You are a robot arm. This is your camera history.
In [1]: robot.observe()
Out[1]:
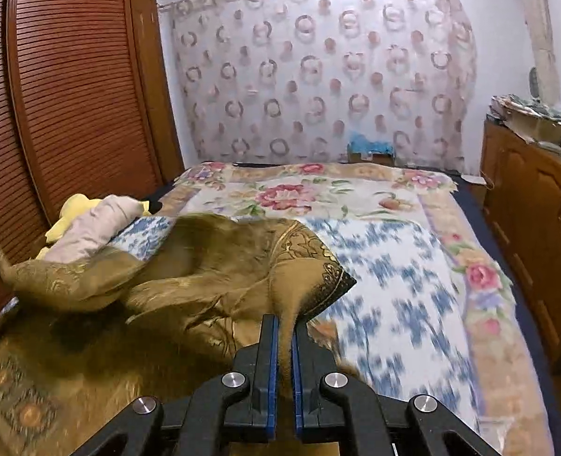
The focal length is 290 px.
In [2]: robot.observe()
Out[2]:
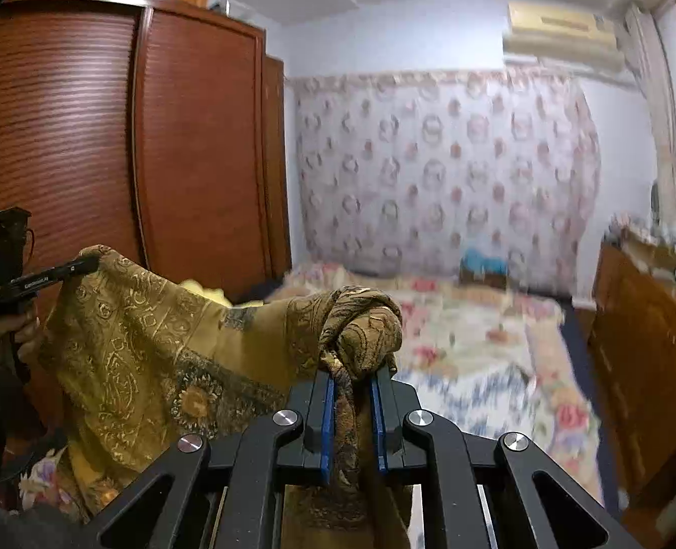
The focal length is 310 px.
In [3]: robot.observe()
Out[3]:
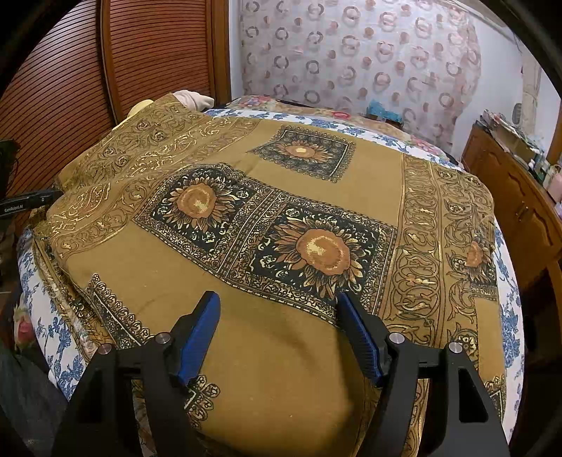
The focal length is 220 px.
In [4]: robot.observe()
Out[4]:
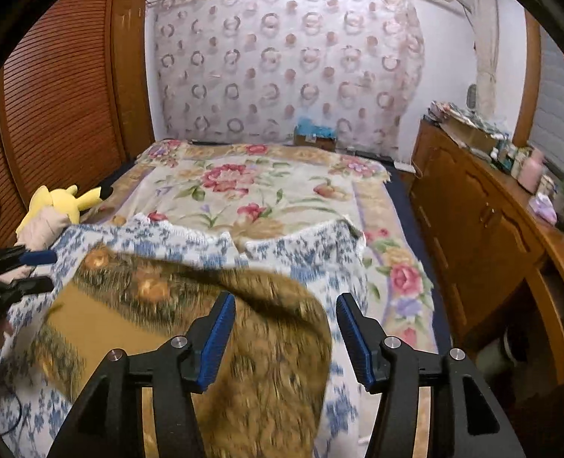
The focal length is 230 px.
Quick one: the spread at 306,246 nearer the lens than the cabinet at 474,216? yes
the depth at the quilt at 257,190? about 0.917 m
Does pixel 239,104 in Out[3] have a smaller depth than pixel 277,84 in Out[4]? yes
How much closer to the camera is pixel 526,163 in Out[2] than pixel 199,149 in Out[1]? 0.630 m
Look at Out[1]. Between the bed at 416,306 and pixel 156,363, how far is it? about 0.226 m
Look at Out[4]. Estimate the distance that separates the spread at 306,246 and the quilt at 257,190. about 0.362 m
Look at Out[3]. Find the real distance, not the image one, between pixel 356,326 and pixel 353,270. about 0.051 m
